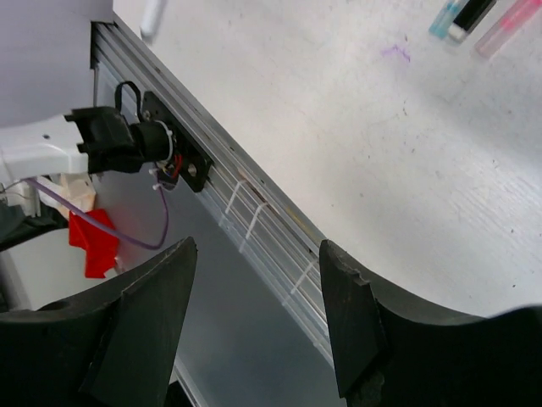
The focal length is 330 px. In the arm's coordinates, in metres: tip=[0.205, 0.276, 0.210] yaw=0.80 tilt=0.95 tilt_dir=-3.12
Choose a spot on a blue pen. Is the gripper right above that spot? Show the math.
Blue pen: pixel (443, 16)
Where the gripper would land: (425, 184)
Error right in the image ≈ -0.002 m
Error up in the image ≈ 0.128 m
Image right, in the arm's axes = (cos(yaw), sin(yaw)) = (cos(0.80), sin(0.80)) = (0.697, 0.717)
Image up, in the arm's axes = (-sin(yaw), cos(yaw)) = (-0.717, 0.697)
Move = error right * image right + error up * image up = -0.002 * (0.697, 0.717) + 0.128 * (-0.717, 0.697) = (-0.093, 0.088) m
Target = tip + move = (0.205, 0.276) + (-0.093, 0.088) = (0.112, 0.364) m
Distance to move = sqrt((-0.093)^2 + 0.088^2) = 0.128 m
Lined up (within 0.02 m)? 0.128 >= 0.02, so no
